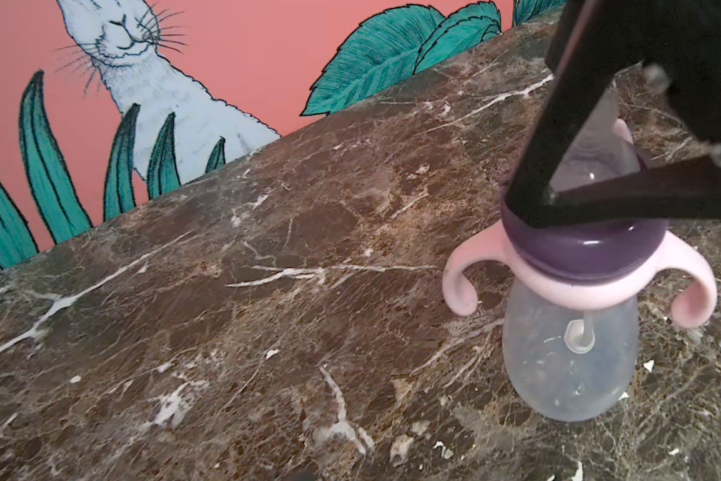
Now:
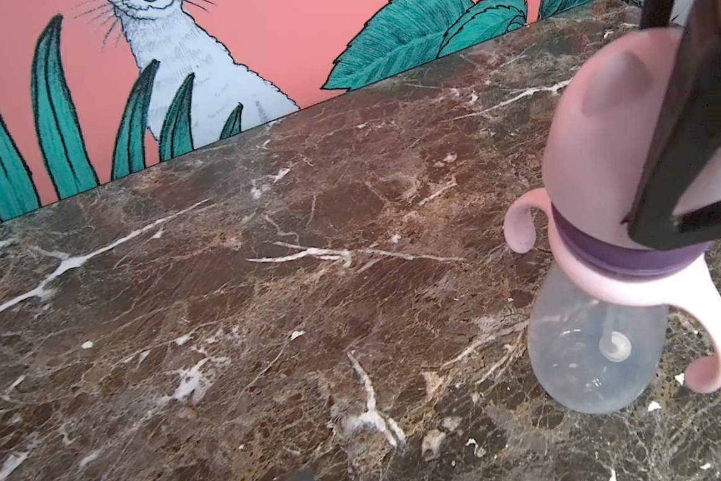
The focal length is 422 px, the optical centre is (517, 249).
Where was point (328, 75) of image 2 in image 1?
[307, 102]
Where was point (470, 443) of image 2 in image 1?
[437, 446]
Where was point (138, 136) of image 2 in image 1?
[126, 178]
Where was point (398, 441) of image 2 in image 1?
[368, 449]
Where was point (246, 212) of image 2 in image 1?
[226, 240]
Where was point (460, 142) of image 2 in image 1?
[432, 153]
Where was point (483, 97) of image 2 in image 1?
[456, 107]
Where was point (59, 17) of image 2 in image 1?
[40, 73]
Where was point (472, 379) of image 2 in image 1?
[441, 383]
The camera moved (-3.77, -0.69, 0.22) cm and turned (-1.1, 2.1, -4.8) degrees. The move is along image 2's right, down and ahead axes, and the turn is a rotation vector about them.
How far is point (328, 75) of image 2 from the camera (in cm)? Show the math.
Same point in image 1: (307, 102)
Lens distortion: small, but non-square pixels can throw off triangulation
Depth ≈ 50.9 cm
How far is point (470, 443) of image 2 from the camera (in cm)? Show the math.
Same point in image 1: (437, 446)
Lens distortion: small, but non-square pixels can throw off triangulation
Depth ≈ 24.8 cm
